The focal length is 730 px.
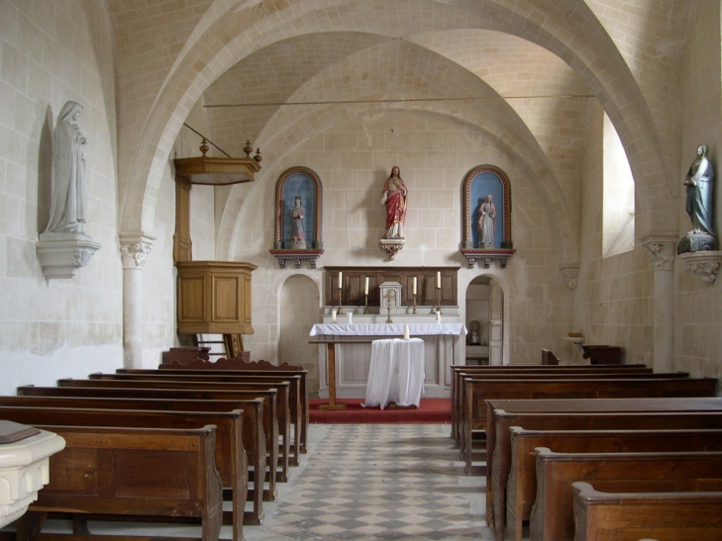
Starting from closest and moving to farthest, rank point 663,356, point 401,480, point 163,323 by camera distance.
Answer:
point 401,480, point 663,356, point 163,323

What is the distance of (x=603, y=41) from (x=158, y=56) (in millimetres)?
5641

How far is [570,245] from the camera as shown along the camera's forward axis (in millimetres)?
14114

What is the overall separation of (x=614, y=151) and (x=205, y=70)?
683cm

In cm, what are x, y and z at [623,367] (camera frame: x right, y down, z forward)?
(328, 121, 918)

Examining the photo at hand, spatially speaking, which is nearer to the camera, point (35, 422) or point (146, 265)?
point (35, 422)

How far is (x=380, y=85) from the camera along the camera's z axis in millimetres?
14000

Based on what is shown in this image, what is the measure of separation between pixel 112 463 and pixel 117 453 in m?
0.07

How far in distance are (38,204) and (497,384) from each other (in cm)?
499

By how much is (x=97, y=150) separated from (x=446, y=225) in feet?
24.9

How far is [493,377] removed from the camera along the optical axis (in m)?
7.75

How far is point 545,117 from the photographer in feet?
44.0

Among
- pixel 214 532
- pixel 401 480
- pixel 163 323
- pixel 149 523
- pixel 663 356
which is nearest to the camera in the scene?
pixel 214 532

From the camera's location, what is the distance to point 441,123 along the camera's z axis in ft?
48.9

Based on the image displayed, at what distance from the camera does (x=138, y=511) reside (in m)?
4.37

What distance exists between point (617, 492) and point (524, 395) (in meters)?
3.50

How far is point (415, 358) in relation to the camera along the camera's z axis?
10843mm

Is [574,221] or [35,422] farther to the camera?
[574,221]

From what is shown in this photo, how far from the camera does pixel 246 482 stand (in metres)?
5.26

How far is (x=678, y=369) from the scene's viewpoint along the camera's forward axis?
28.8 ft

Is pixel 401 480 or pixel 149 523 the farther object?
pixel 401 480

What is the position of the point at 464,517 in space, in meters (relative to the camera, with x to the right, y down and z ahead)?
(0.80, 1.92, 5.70)

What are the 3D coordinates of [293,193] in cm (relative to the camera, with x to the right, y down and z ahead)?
(-137, -157, 1489)
